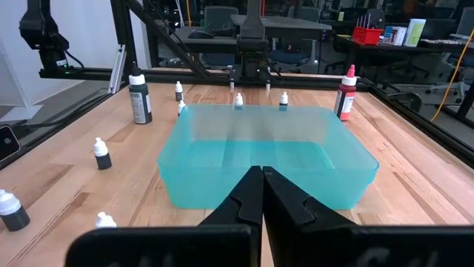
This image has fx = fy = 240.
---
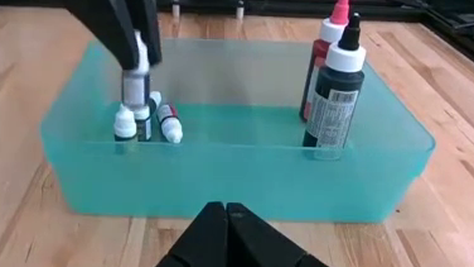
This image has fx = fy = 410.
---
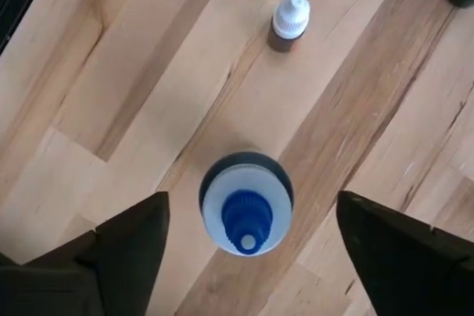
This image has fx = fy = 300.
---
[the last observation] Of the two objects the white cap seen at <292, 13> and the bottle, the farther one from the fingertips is the white cap.
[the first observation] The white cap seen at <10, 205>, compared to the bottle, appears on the left side in the image.
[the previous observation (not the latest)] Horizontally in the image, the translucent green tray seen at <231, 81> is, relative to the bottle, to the left.
